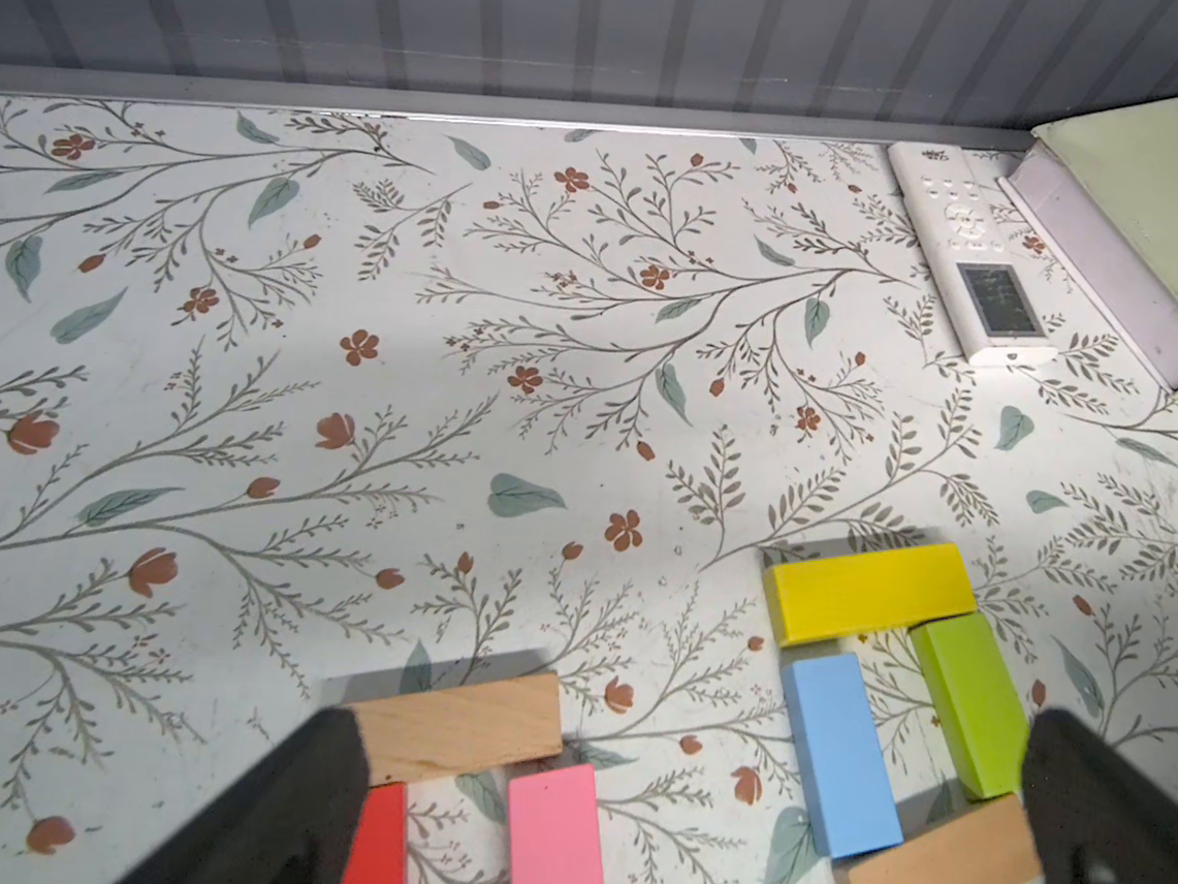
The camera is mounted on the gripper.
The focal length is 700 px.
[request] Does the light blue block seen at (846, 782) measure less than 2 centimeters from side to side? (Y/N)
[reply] N
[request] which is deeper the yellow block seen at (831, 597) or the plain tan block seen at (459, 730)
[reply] When the yellow block seen at (831, 597) and the plain tan block seen at (459, 730) are compared by camera distance, the farther is the yellow block.
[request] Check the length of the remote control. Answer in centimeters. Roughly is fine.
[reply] Measured along its longest side, the remote control is about 15 centimeters.
